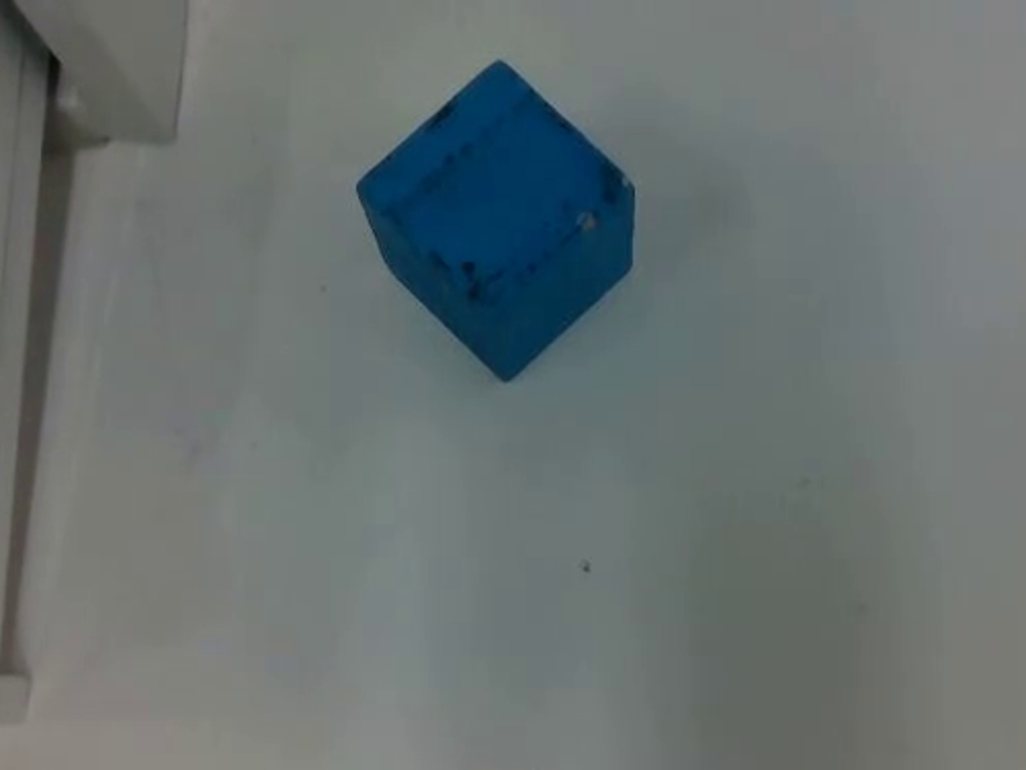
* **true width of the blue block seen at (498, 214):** 66 mm.
